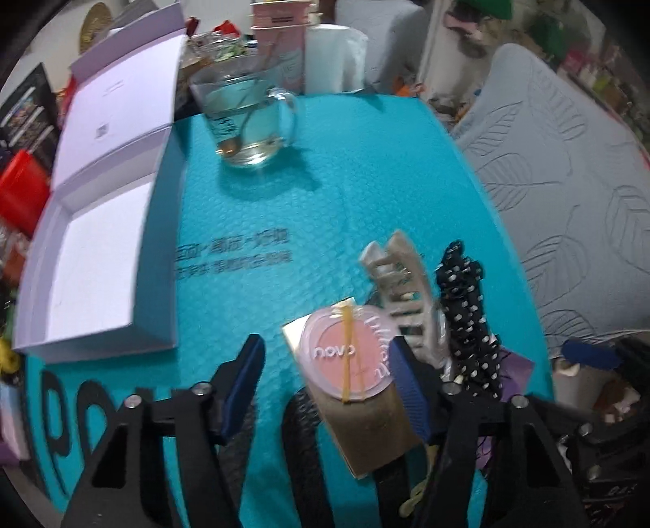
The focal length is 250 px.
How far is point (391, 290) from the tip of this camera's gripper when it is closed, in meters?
0.047

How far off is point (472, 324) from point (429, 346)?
0.095 ft

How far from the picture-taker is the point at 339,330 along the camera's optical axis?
0.408ft

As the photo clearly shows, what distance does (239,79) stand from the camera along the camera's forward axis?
0.476 feet

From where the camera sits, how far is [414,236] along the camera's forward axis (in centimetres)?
20.7

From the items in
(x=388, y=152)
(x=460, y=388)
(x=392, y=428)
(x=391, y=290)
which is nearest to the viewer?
(x=460, y=388)

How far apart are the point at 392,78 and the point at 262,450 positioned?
2.068ft

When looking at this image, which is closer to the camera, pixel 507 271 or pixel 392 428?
pixel 392 428

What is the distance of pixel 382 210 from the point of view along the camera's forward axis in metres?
0.218

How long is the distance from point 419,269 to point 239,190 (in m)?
0.186

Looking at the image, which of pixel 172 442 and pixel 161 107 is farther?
pixel 161 107

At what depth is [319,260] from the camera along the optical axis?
196 millimetres

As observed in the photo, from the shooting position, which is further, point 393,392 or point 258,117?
point 258,117

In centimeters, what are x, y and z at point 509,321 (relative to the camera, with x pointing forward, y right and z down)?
(17.4, 16.6, 4.1)

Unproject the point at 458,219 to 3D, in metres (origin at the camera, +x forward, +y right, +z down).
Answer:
(0.217, 0.133, -0.055)

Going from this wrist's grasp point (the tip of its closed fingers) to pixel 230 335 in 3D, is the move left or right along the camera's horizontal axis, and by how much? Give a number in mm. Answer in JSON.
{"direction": "left", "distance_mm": 67}

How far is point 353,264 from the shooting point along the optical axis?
195 mm

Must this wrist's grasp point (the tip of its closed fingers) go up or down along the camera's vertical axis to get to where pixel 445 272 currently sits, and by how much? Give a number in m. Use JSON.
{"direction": "up", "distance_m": 0.036}

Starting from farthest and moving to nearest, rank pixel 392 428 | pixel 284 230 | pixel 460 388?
pixel 284 230 → pixel 392 428 → pixel 460 388

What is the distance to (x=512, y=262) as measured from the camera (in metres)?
0.196

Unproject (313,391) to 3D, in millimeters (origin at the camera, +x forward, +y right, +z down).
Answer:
(118, -5, 60)

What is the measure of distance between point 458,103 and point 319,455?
217.5cm

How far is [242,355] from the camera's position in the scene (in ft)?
0.319

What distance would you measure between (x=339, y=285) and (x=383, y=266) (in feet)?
0.195

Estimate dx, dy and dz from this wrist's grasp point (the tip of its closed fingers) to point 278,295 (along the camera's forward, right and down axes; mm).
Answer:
(52, -33, -19)

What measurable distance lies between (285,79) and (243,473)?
462mm

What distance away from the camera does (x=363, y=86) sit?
0.278 metres
